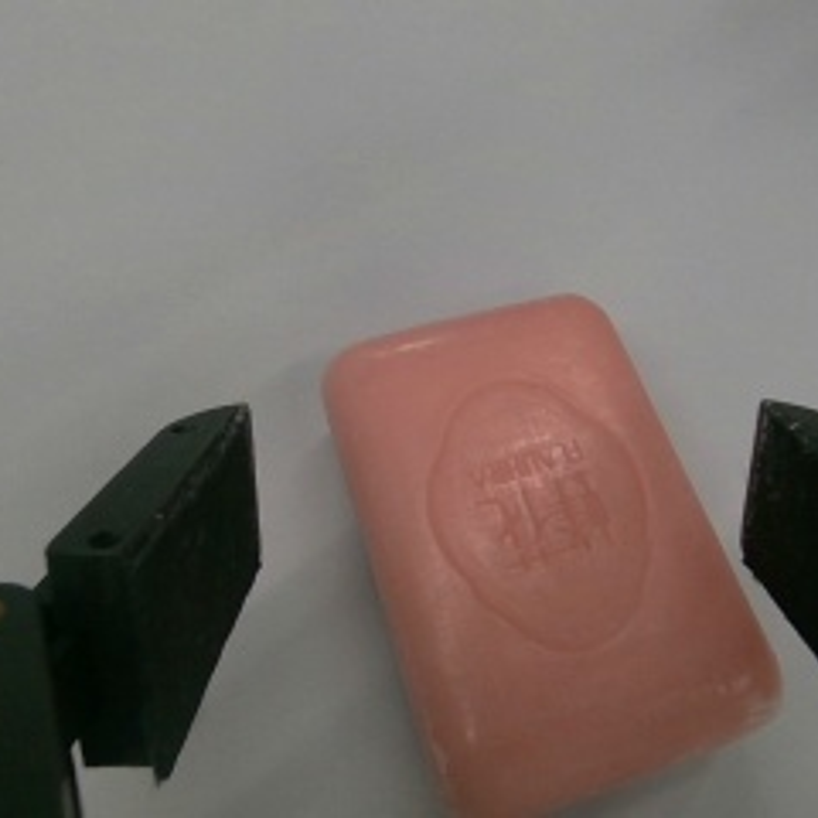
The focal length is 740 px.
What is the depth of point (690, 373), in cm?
15.3
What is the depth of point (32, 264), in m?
0.162
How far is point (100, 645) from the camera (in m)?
0.067
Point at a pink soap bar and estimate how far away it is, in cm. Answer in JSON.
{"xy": [587, 666], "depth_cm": 10.2}
